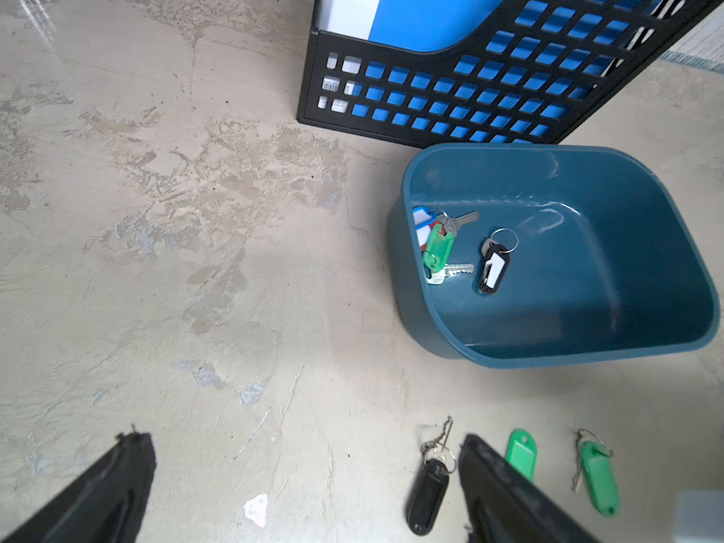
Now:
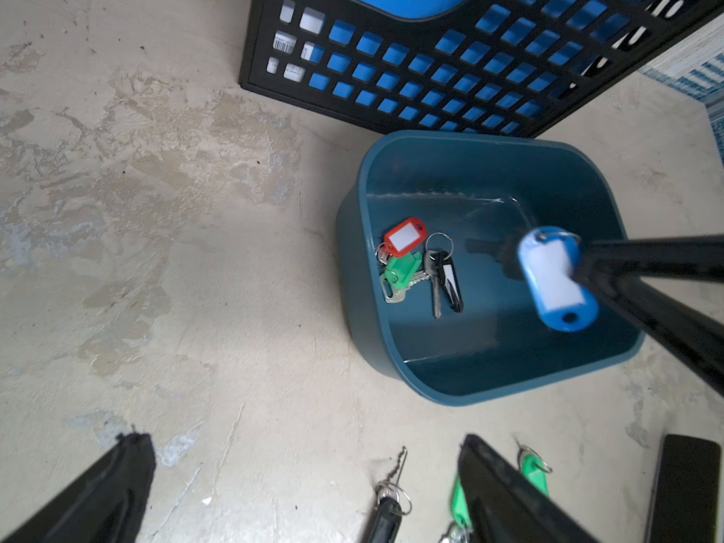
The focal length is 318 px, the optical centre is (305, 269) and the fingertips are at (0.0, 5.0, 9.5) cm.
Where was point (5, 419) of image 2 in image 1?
[135, 359]
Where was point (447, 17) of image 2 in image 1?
[460, 46]
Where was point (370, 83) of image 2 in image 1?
[403, 106]
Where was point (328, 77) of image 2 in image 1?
[367, 106]
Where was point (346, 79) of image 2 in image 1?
[382, 105]
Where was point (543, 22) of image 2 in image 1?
[546, 38]
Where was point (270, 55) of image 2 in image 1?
[320, 95]
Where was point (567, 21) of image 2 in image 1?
[569, 33]
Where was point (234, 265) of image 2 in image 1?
[294, 255]
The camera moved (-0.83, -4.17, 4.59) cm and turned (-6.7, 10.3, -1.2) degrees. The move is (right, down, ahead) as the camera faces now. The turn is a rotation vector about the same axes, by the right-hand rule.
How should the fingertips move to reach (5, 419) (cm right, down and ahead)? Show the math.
Same point in image 1: (135, 359)
Lens distortion: small
Without the rotation = (135, 359) rotated by (6.7, -10.3, 1.2) degrees = (57, 324)
Disparity in y = 324 − 419 = -95 px
Pixels from centre = 324 − 269 = 55 px
Depth = (focal length × move down − pixels from centre × move ahead) / disparity = (318 × (-4.17) − 55 × 4.59) / (-95) = (-1326.06 − 252.45) / (-95) = -1578.51 / (-95) = 16.6 cm
Right of the camera ≈ -15.7 cm
Down from the camera ≈ 7.4 cm
From the fingertips = (right, down, depth) − fingertips = (-15.7, 7.4, 16.6) − (0.0, 5.0, 9.5) = (-15.7, 2.4, 7.1) cm
Is that point where the fingertips would close? no
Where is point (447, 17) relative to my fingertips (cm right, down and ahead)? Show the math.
Same point in image 1: (460, 46)
Lens distortion: small
Without the rotation = (460, 46) rotated by (6.7, -10.3, 1.2) degrees = (410, 8)
Disparity in x = 410 − 447 = -37 px
Pixels from centre = 410 − 305 = 105 px
Depth = (focal length × move right − pixels from centre × move ahead) / disparity = (318 × (-0.83) − 105 × 4.59) / (-37) = (-263.94 − 481.95) / (-37) = -745.89 / (-37) = 20.2 cm
Right of the camera ≈ 9.0 cm
Down from the camera ≈ -15.1 cm
From the fingertips = (right, down, depth) − fingertips = (9.0, -15.1, 20.2) − (0.0, 5.0, 9.5) = (9.0, -20.1, 10.7) cm
Is that point where the fingertips would close? no
